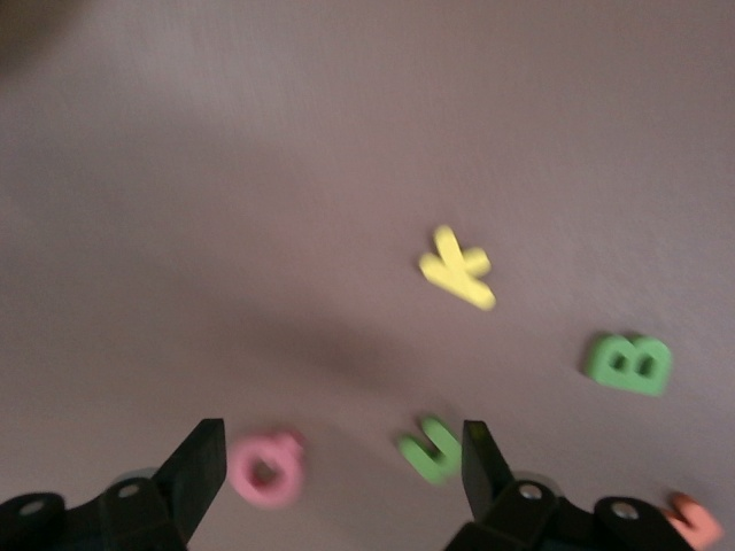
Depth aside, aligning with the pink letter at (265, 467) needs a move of 4.0 centimeters left and 3.2 centimeters down.
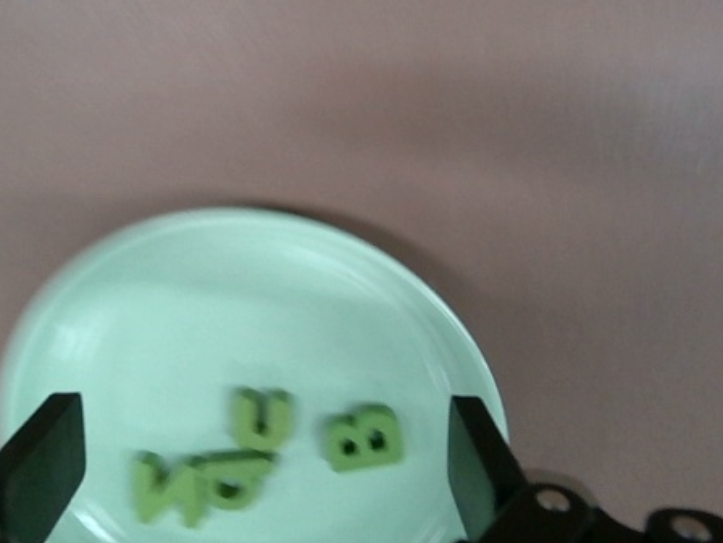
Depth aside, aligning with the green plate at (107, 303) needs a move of 7.0 centimeters left and 1.1 centimeters up.
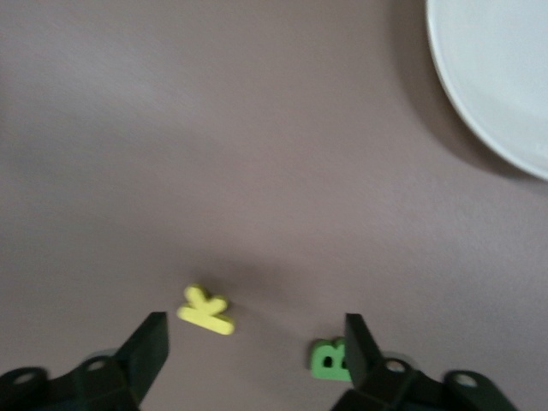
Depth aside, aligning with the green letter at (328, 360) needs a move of 4.3 centimeters right and 3.8 centimeters down.
